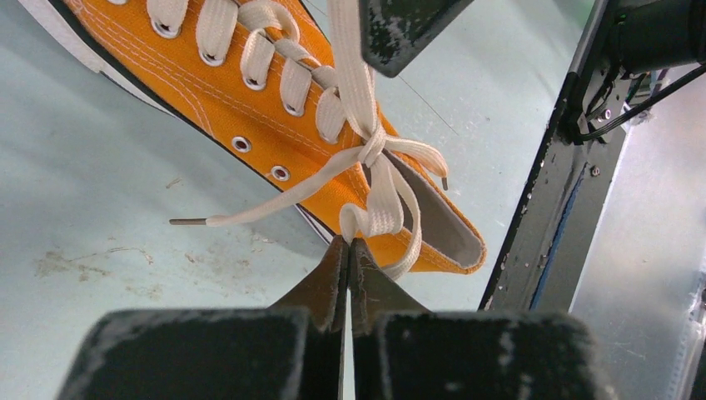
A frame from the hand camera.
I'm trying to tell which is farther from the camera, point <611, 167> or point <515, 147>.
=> Point <611, 167>
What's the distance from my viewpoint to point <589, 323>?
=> About 387 mm
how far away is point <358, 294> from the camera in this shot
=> About 87 mm
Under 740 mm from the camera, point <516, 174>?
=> Yes
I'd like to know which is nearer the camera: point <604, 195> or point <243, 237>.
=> Point <243, 237>
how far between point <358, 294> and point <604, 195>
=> About 397 mm
